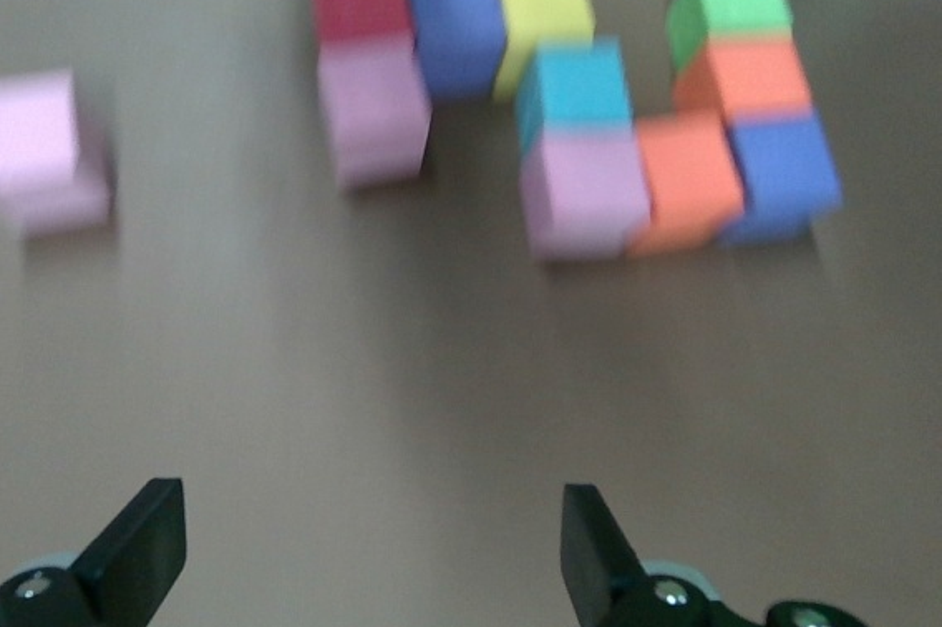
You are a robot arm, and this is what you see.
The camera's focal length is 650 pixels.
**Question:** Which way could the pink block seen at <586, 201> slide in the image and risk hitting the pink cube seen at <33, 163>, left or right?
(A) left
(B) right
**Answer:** A

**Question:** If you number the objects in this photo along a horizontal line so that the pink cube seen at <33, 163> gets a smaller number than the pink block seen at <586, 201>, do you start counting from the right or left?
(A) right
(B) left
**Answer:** B

